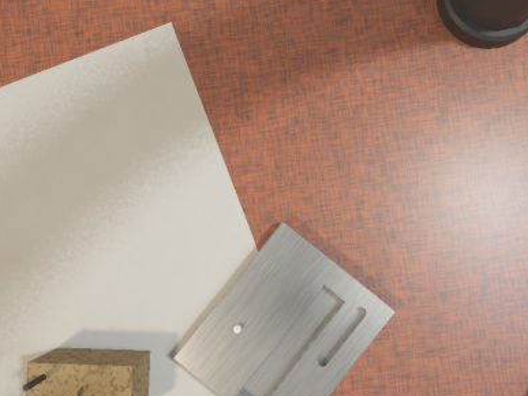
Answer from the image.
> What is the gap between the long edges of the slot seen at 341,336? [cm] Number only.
1
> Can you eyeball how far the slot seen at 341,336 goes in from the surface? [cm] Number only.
1
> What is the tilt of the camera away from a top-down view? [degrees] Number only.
5
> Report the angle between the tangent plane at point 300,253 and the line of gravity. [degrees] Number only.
90
